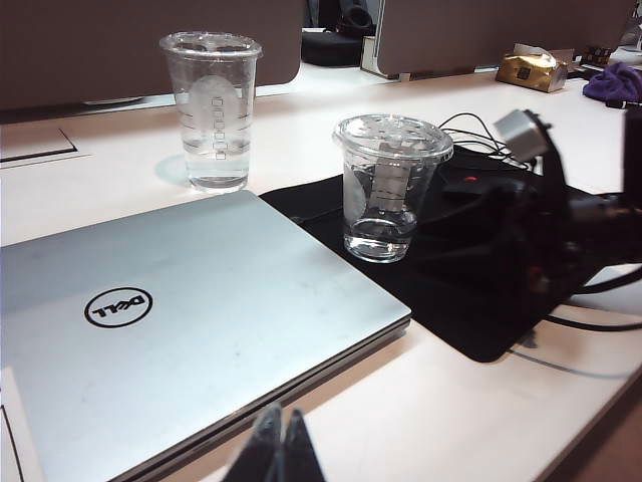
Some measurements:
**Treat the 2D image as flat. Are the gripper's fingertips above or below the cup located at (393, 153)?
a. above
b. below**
b

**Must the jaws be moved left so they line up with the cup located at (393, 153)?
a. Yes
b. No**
b

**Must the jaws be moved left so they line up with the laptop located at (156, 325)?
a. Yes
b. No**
a

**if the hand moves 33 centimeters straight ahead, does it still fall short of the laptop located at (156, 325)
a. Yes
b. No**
b

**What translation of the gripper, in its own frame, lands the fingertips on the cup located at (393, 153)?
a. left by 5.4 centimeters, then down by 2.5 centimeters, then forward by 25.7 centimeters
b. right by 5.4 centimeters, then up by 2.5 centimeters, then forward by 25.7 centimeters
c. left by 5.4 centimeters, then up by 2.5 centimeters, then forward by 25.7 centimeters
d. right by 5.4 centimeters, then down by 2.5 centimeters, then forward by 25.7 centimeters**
d

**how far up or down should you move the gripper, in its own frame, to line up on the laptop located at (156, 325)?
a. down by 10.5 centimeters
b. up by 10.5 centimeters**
a

